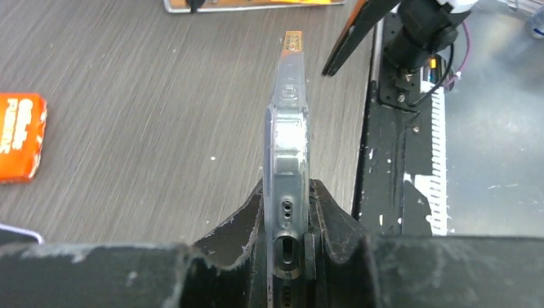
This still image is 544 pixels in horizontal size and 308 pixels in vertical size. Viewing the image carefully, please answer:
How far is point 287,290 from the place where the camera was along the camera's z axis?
0.291 ft

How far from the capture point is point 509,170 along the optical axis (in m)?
0.53

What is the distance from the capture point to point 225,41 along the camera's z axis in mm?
532

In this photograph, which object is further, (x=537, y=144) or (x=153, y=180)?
(x=537, y=144)

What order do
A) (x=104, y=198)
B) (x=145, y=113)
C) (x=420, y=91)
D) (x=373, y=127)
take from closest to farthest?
(x=104, y=198) < (x=145, y=113) < (x=373, y=127) < (x=420, y=91)

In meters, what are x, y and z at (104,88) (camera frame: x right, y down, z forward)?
(-0.214, -0.085, 0.468)

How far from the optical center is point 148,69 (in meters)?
0.49

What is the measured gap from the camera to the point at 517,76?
24.30 inches

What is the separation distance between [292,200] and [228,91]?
0.43 metres

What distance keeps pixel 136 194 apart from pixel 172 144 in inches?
2.92

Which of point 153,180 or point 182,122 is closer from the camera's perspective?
point 153,180

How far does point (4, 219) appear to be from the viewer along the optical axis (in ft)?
1.28

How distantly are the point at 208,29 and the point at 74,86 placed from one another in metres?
0.20

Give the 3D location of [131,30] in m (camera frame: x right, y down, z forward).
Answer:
(-0.200, -0.176, 0.510)

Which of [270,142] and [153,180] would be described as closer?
[270,142]

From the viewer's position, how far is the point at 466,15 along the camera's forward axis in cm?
44.7

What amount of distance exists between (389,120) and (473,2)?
0.633 feet

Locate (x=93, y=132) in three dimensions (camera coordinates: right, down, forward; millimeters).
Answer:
(-215, -26, 443)

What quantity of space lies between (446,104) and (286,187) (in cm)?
56.0

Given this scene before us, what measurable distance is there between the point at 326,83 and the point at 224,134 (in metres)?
0.18

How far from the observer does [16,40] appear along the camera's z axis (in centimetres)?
47.3

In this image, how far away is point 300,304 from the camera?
0.294 feet

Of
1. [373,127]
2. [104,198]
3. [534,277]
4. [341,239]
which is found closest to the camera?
[534,277]
